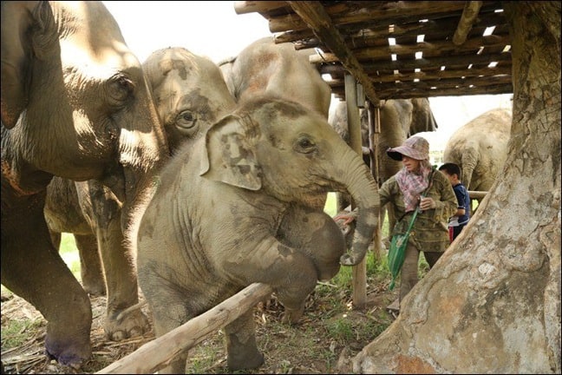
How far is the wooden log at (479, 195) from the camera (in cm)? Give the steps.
Opposite edges: (467, 191), (488, 192)
True size ~ 22.5 cm
Apparent size = sqrt((488 - 467)**2 + (192 - 191)**2) = 21 px
Focal length ~ 510 px
Depth = focal length * true size / apparent size = 510 * 22.5 / 21 = 546.4 cm
